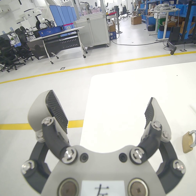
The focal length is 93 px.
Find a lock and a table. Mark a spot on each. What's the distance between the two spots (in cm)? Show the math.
Lock: pixel (188, 145), depth ≈ 20.6 cm
Table: pixel (120, 92), depth ≈ 39.3 cm
Gap across the image ≈ 18.3 cm
Depth gap = 39.3 − 20.6 = 18.7 cm
Distance = √(gap across the image² + depth gap²) = √(18.3² + 18.7²) = 26.2 cm
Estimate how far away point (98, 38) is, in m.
2.560
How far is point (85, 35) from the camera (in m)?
2.519
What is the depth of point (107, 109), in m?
0.345
